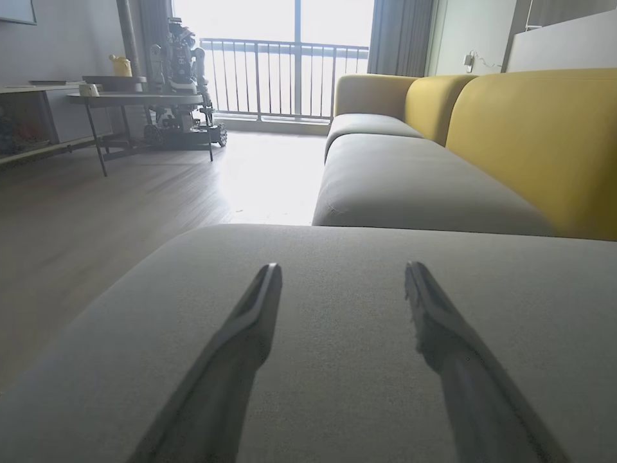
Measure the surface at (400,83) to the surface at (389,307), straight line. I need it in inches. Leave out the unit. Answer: 85.5
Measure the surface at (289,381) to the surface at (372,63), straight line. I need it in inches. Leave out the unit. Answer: 119.3
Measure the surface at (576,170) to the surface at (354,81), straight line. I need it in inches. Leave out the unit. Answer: 74.7
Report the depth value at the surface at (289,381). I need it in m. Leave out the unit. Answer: 0.262
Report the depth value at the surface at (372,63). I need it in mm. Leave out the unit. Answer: 2735
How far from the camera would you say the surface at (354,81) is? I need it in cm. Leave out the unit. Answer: 223.4
